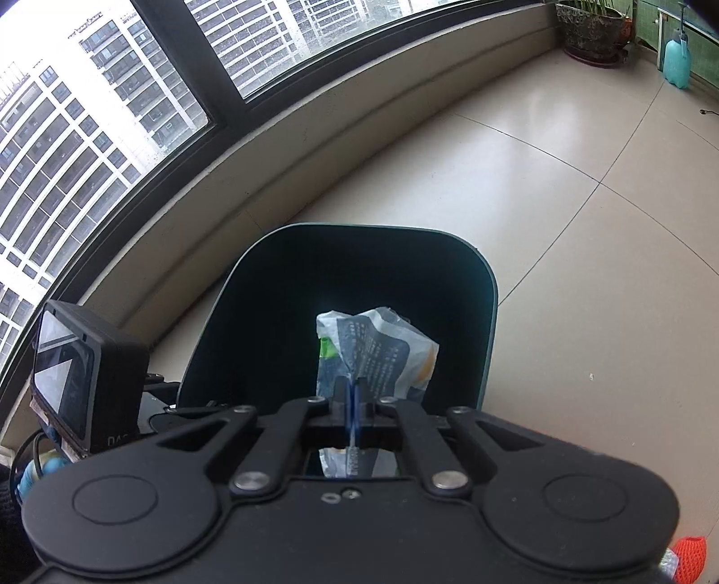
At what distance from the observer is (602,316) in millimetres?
440

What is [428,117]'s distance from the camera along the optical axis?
0.838 meters

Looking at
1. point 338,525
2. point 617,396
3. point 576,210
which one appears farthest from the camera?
point 576,210

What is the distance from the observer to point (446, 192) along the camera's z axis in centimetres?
65.4

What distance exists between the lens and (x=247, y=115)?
61.3cm

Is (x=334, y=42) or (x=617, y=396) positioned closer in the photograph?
(x=617, y=396)

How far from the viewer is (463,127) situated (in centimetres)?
74.5

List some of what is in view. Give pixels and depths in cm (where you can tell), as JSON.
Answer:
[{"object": "green bin", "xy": [492, 292]}, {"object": "floor", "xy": [584, 180], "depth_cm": 56.8}, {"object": "crumpled tissue wrapper", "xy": [375, 355]}, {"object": "orange net", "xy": [688, 557]}]

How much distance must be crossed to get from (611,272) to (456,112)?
646mm

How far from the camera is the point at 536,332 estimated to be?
470 millimetres

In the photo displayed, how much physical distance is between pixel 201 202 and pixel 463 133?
650mm

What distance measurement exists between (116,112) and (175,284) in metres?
0.435

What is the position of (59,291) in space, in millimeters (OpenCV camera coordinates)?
(-647, -62, 544)

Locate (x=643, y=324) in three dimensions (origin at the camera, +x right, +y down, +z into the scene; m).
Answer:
(0.482, 0.009, 0.405)

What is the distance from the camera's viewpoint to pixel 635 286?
1.426ft

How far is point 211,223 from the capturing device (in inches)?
26.56

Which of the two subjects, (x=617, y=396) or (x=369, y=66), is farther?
(x=369, y=66)

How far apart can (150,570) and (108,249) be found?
75.0 cm
